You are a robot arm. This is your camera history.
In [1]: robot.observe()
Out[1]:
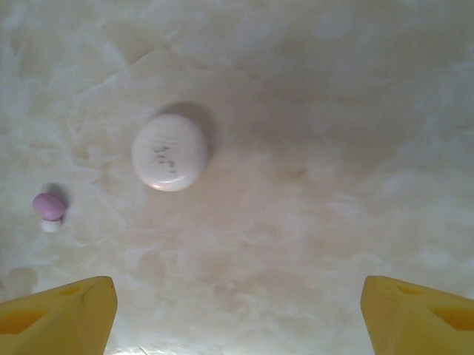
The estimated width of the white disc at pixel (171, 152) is 49 mm.
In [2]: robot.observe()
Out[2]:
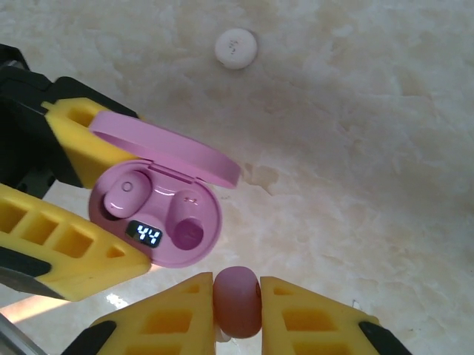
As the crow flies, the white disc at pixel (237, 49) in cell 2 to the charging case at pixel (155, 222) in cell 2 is 273 mm.
